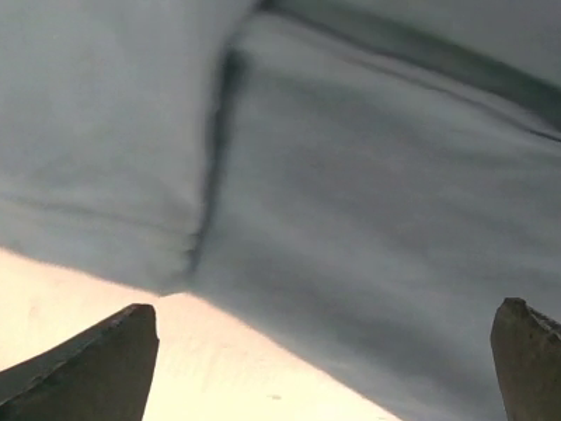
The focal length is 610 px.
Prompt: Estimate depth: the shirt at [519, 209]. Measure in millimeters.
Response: About 179 millimeters

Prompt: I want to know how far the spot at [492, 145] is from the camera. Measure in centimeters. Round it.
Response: About 18 centimeters

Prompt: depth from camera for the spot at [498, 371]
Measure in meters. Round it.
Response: About 0.14 meters

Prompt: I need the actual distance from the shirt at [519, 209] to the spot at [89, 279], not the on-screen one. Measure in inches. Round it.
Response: About 7 inches

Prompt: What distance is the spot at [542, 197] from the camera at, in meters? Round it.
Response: About 0.18 meters

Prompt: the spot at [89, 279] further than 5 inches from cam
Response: Yep

